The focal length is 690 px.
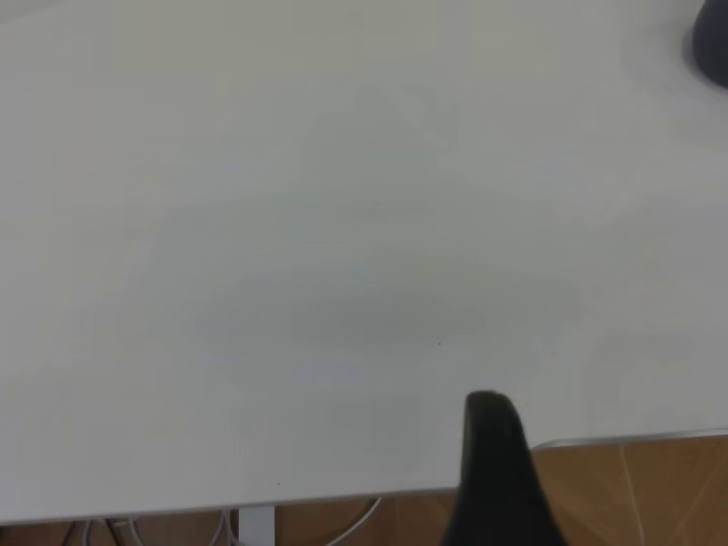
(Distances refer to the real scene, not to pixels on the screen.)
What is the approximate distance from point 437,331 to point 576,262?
0.381 ft

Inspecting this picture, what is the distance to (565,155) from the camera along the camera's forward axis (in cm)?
55.2

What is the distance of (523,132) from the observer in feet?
1.847

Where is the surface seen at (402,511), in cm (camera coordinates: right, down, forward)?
(5.5, 42.0, 127.7)

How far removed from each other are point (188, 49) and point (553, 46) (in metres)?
0.315

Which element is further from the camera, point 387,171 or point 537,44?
point 537,44

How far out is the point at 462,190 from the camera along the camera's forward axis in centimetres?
54.2

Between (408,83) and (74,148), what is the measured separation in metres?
0.279

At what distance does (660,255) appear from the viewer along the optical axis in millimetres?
512

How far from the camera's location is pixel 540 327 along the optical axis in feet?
1.612

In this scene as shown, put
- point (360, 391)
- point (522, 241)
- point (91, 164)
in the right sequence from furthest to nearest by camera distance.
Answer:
point (91, 164)
point (522, 241)
point (360, 391)

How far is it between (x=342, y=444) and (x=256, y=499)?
6.5 centimetres

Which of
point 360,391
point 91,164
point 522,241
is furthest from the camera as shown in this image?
point 91,164

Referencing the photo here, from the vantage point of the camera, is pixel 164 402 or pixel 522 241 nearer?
pixel 164 402

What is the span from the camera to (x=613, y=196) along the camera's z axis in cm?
53.5

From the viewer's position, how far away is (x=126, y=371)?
48.8 centimetres

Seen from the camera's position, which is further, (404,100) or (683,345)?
(404,100)

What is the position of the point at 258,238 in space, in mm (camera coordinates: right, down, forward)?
(-86, -33, 529)

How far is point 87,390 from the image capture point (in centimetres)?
48.3

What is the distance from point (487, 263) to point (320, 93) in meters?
0.206

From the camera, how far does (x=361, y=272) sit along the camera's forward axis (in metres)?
0.514

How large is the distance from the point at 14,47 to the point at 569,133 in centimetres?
48.4

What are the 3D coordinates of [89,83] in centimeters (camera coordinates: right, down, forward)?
(-24.0, -16.8, 59.8)
